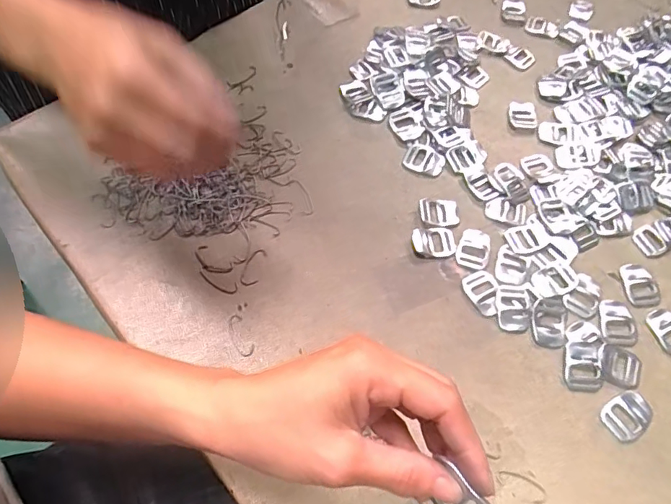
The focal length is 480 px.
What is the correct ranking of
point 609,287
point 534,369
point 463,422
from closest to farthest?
point 463,422
point 534,369
point 609,287

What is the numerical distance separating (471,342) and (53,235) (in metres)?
0.37

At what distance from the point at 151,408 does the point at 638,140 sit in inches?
20.73

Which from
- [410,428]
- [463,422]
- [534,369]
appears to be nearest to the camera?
[463,422]

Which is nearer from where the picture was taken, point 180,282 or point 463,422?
point 463,422

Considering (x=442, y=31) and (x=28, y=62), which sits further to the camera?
(x=442, y=31)

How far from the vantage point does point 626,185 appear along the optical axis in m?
0.47

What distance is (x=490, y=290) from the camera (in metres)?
0.41

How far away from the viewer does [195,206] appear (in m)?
0.43

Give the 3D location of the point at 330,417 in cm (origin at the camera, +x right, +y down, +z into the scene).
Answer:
(-0.2, 7.1, 20.5)

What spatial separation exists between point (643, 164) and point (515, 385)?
0.921 feet

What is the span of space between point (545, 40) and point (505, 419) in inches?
18.24

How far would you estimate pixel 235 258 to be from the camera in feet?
1.37

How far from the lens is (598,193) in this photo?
46.3 centimetres

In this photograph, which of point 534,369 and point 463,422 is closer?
point 463,422

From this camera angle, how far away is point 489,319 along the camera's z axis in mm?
399

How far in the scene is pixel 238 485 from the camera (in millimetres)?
335

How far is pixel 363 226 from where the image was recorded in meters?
0.44

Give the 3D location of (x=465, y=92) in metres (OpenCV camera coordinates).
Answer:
(0.144, -0.175, 0.527)

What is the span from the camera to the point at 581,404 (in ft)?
1.22

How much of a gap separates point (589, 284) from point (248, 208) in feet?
1.02

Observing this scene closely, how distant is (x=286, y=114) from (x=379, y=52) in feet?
0.46

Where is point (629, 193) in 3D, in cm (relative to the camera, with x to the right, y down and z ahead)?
(28.7, -5.7, 46.7)
